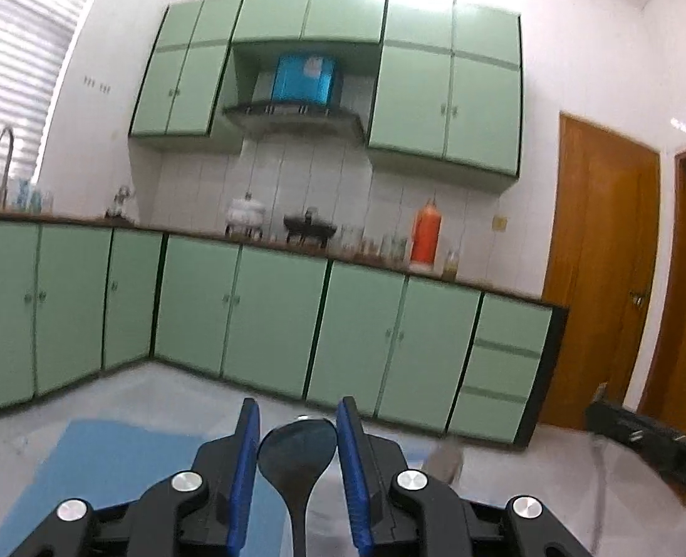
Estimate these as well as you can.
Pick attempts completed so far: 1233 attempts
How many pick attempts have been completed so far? 1233 attempts
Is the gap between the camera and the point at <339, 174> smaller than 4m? Yes
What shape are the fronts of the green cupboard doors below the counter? The green cupboard doors are rectangular.
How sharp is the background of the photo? Soft and slightly blurry
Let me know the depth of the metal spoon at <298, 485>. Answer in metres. Around 0.10m.
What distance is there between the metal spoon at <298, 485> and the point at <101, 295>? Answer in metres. ~1.77m
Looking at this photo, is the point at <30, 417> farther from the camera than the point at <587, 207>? No
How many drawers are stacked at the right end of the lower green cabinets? There are three drawers in the stack.
